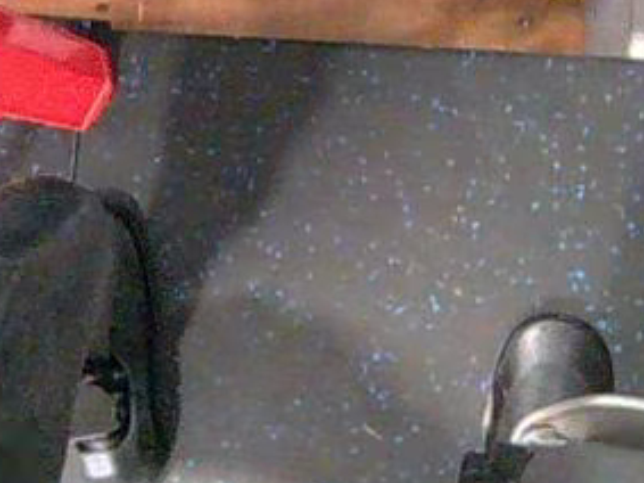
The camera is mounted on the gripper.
Where along the depth axis is the speckled dark floor at [372, 219], counting from the camera?
1) 18.7 cm
2) 10.2 cm
3) 62.2 cm
4) 34.1 cm
-> 3) 62.2 cm
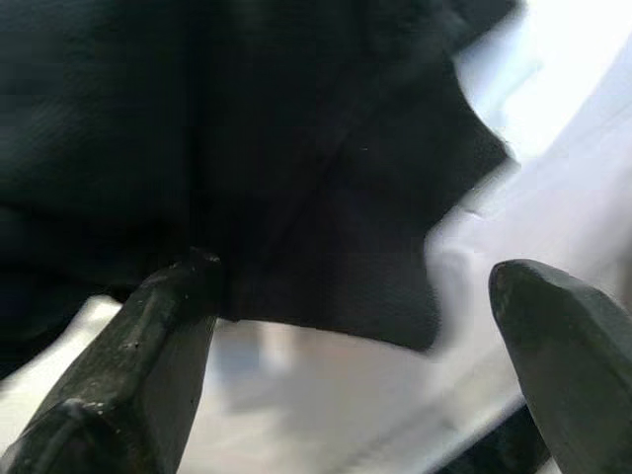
Where along the depth axis is the spot at [567, 199], counting from the camera?
1) 17.7 cm
2) 32.6 cm
-> 1) 17.7 cm
